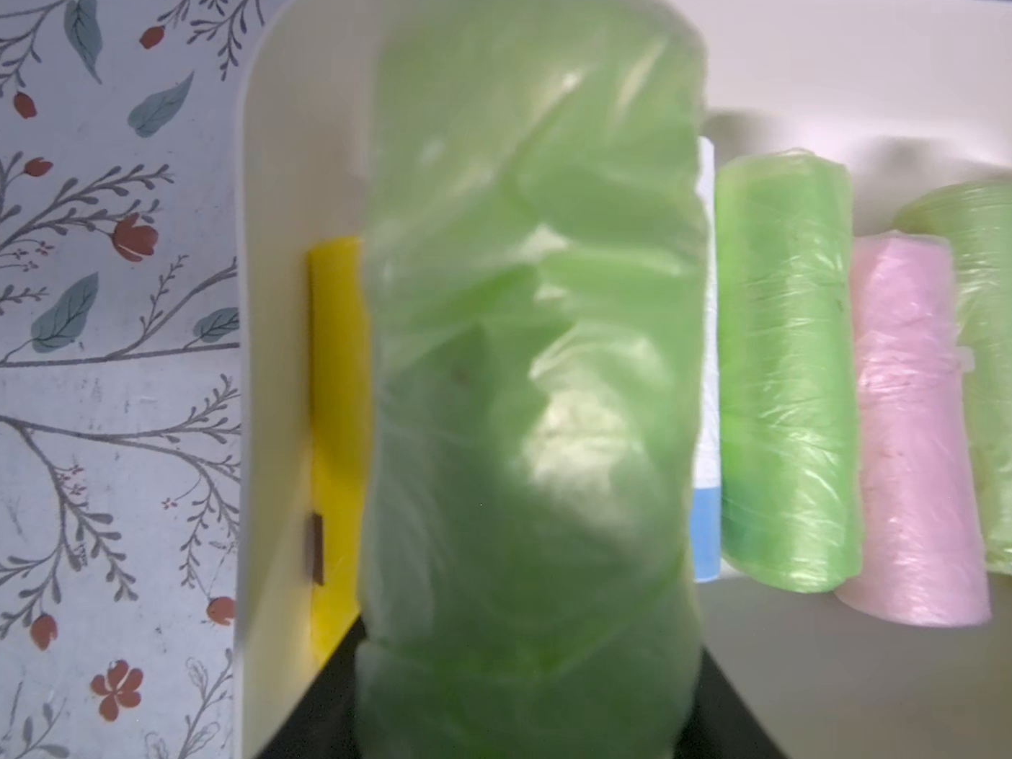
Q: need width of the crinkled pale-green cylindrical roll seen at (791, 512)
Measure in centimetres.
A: 4.5 centimeters
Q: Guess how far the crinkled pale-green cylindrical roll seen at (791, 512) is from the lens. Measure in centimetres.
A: 16.2 centimeters
